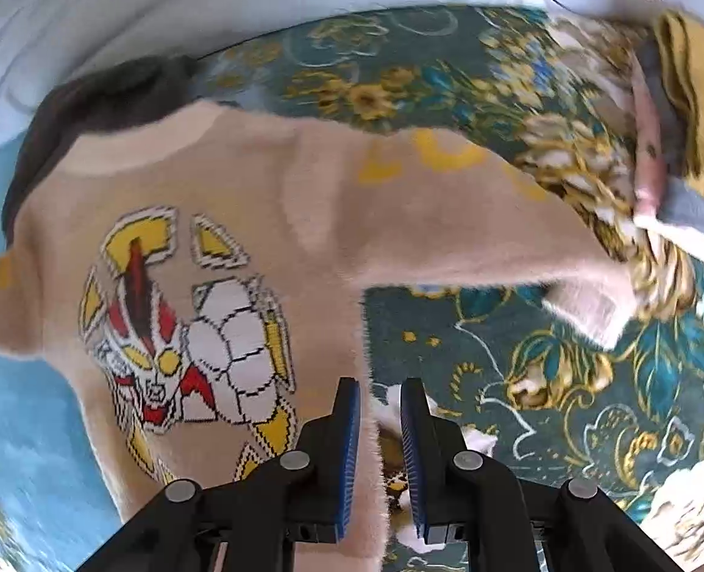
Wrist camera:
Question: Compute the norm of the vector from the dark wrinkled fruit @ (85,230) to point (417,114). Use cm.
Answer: I can't answer that: there isn't a dark wrinkled fruit in the photo.

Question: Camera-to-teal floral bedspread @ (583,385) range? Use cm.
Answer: 26.6 cm

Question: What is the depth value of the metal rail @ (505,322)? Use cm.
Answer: I don't see the metal rail anywhere in the frame.

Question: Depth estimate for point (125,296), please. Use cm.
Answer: 25.8 cm

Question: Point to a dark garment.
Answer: (89,105)

